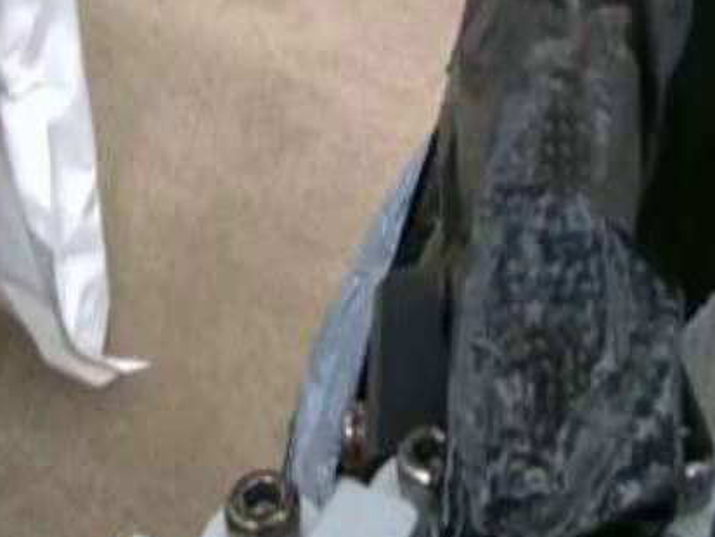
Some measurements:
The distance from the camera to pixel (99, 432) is 72.2 cm.
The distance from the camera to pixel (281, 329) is 84.6 cm.
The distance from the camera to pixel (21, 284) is 70.2 cm.
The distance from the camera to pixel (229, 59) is 114.1 cm.
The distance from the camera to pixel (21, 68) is 62.9 cm.
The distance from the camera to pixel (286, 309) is 86.5 cm.
